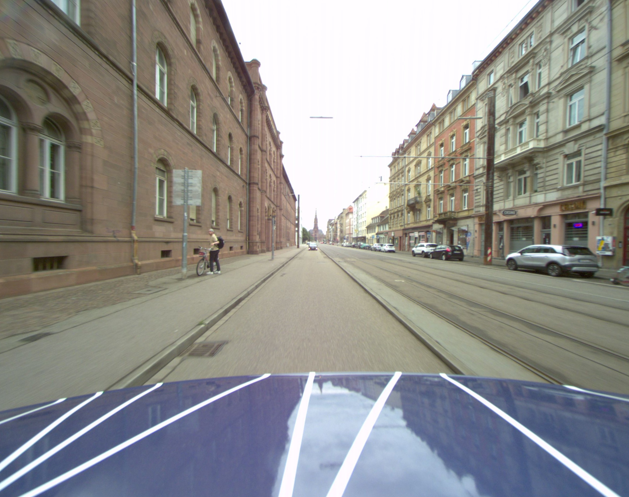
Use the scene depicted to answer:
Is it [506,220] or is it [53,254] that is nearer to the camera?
[53,254]

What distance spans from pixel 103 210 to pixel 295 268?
10.0 metres

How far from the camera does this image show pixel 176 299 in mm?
6595

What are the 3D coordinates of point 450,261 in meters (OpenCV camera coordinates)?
(12.08, 1.13, 22.88)

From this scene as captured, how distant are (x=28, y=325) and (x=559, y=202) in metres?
25.1

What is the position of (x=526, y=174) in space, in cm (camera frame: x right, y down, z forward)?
(1632, -574, 1970)

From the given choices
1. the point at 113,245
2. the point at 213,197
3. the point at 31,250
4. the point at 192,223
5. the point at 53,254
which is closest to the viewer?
the point at 31,250

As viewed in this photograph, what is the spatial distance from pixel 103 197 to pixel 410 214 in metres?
42.7

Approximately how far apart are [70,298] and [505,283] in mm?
13954

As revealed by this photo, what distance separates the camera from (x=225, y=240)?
19.7 meters

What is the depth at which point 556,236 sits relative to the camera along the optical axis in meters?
17.4

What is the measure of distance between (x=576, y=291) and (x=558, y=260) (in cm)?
456

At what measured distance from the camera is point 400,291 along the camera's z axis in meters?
8.13

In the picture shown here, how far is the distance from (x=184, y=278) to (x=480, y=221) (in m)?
26.8

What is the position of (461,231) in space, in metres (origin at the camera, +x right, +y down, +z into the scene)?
(16.59, -1.96, 29.00)

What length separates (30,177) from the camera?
250 inches

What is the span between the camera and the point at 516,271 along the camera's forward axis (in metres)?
15.1

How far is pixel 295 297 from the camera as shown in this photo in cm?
777

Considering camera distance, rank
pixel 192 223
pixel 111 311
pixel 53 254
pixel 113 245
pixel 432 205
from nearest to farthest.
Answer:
pixel 111 311 < pixel 53 254 < pixel 113 245 < pixel 192 223 < pixel 432 205

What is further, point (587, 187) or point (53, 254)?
point (587, 187)

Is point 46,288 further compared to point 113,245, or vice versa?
point 113,245

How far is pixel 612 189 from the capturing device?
14154 millimetres

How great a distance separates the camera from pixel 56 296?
252 inches
